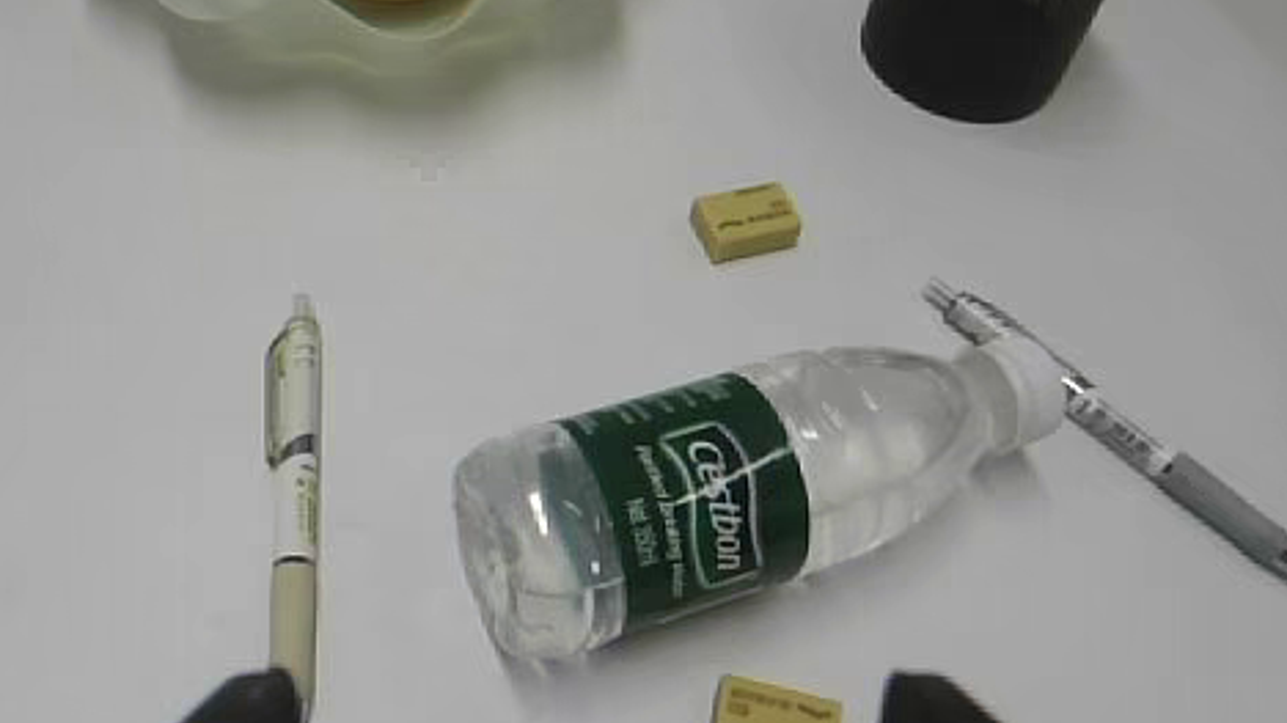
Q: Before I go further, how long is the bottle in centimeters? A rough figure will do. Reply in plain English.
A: around 18 centimetres
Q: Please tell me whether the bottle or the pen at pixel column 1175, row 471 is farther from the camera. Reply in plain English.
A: The pen, it's more distant.
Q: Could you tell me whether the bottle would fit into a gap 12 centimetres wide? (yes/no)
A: yes
